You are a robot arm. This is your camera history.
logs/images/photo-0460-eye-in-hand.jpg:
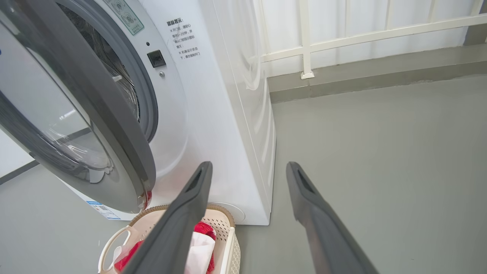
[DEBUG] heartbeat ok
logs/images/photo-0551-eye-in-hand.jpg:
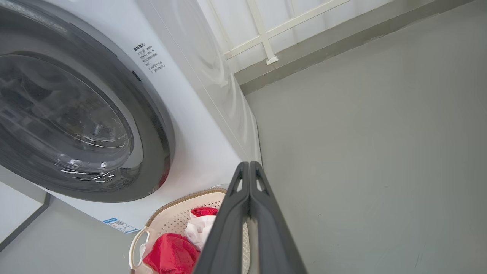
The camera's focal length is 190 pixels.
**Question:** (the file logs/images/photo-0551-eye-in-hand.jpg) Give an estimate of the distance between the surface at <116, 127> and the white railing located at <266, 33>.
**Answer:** It comes to 97 centimeters.

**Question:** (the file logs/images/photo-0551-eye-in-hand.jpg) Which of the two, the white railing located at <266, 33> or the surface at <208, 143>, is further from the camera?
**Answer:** The white railing located at <266, 33> is more distant.

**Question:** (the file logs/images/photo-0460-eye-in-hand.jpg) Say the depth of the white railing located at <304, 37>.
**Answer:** Approximately 98 centimeters.

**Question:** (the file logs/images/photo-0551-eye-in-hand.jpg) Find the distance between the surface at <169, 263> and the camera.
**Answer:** Roughly 44 centimeters.

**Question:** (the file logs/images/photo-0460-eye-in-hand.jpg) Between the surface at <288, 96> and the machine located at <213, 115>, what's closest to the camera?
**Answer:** The machine located at <213, 115> is closer.

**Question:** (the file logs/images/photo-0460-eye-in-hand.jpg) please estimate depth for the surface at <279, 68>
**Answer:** I'd say 116 centimeters.

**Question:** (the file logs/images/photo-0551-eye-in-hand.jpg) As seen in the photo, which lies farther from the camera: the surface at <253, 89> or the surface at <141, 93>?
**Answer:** I'd go with the surface at <253, 89>.

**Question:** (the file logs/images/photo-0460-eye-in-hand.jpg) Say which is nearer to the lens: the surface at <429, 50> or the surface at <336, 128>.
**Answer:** It's the surface at <336, 128>.

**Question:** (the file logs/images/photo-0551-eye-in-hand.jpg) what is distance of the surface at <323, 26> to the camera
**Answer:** Looks like 118 centimeters.

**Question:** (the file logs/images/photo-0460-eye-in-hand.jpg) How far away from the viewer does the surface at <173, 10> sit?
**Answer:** The surface at <173, 10> sits about 23 centimeters away.

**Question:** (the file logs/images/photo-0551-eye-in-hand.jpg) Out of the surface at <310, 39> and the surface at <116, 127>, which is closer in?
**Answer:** The surface at <116, 127>, it seems.

